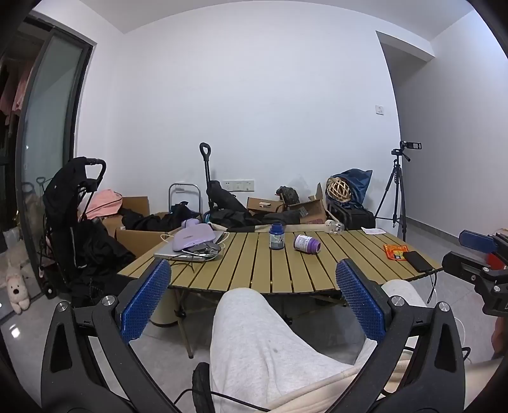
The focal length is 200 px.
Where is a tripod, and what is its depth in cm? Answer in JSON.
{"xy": [397, 191], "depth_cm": 120.4}
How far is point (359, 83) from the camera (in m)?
1.334
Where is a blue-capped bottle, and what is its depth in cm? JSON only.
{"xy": [276, 237], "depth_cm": 75.9}
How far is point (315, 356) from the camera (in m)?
0.237
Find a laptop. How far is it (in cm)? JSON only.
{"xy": [168, 250], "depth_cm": 71.4}
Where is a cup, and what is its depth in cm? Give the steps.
Position in the image: (306, 244)
Edge pixels: (294, 241), (320, 248)
Apparent size = sqrt((320 - 294)^2 + (248 - 241)^2) = 27 px
Real size ≈ 10.3 cm
Distance from the camera = focal length * real size / apparent size = 200 * 10.3 / 27 = 76.3 cm
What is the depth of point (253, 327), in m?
0.300
